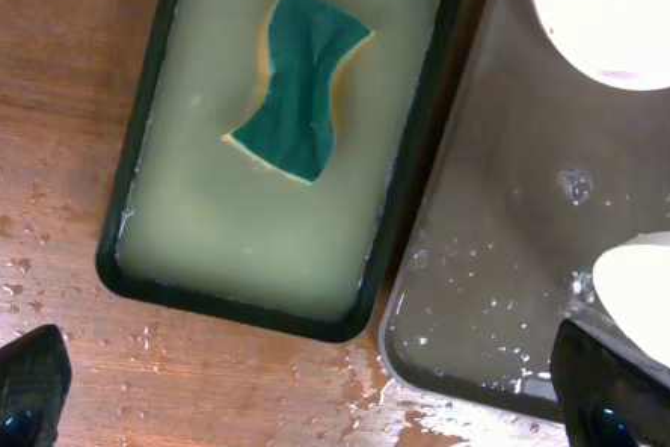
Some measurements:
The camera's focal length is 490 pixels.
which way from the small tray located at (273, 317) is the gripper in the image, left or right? right
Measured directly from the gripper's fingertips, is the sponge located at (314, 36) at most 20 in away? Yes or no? yes
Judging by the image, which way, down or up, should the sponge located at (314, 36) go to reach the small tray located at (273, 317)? down
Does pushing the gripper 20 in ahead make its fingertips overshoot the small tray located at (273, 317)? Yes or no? yes
